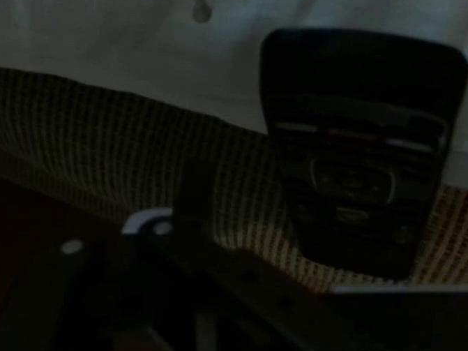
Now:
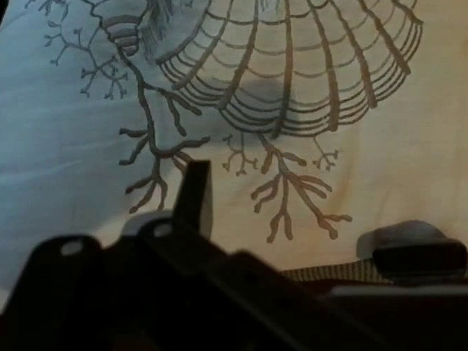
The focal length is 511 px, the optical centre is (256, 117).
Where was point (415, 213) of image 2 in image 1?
[374, 22]
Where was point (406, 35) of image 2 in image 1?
out of view
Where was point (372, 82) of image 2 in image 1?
out of view
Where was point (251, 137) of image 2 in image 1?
out of view
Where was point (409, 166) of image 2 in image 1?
out of view
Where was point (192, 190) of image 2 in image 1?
on the gripper
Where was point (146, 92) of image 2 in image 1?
out of view
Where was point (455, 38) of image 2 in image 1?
out of view
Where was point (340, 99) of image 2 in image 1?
out of view
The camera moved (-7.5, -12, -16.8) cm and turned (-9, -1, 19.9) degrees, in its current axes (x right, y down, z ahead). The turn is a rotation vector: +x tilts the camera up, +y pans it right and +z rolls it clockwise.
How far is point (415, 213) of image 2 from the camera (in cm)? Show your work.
Same point in image 1: (374, 22)
Lens distortion: small
Corrected for the turn = (374, 22) rotated by (9, 1, -19.9) degrees = (333, -102)
Disparity in y = -102 − 213 = -315 px
Pixels from centre = -102 − 117 = -219 px
Depth = (focal length × move down − pixels from centre × move ahead) / disparity = (511 × (-12) − (-219) × (-16.8)) / (-315) = (-6132 − 3679.2) / (-315) = -9811.2 / (-315) = 31.1 cm
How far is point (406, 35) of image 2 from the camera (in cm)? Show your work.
Same point in image 1: out of view, so can't triangulate
Estimated depth ≈ 32.9 cm
